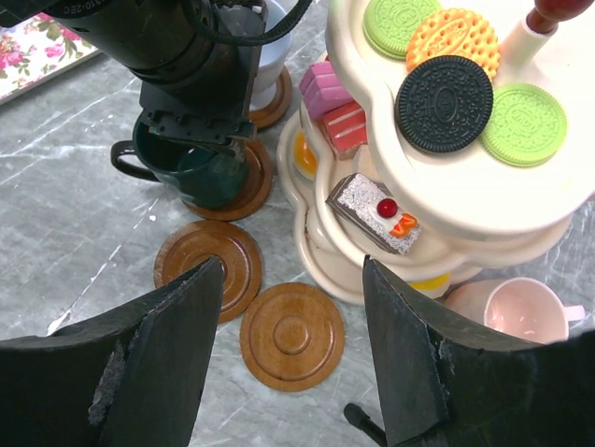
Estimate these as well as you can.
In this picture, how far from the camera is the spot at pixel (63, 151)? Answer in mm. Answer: Close to 400 mm.
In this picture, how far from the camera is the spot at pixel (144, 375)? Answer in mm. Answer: Close to 79 mm.
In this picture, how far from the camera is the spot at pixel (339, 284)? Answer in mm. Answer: Close to 401 mm.
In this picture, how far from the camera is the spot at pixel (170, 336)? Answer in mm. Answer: Close to 94 mm.
